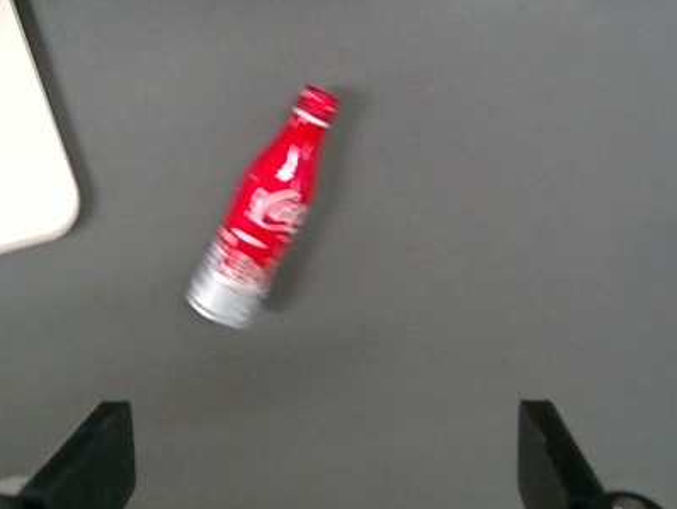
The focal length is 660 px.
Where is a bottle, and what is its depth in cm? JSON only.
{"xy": [228, 288], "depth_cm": 49.1}
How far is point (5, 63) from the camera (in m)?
0.501
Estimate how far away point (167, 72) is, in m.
0.501
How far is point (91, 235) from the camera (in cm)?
52.2
